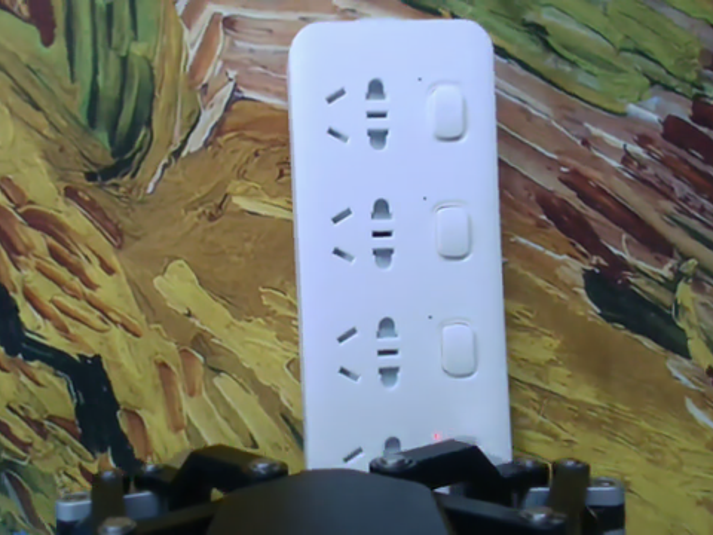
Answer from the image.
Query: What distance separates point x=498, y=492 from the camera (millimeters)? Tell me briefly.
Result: Maybe 150 millimetres.
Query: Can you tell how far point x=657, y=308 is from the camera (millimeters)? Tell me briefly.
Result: 277 millimetres.
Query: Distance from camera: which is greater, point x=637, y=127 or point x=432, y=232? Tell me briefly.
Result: Point x=637, y=127, I'd say.
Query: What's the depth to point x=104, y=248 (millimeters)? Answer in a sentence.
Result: It's about 250 millimetres away.
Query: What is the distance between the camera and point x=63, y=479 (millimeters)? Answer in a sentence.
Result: I'd estimate 250 millimetres.
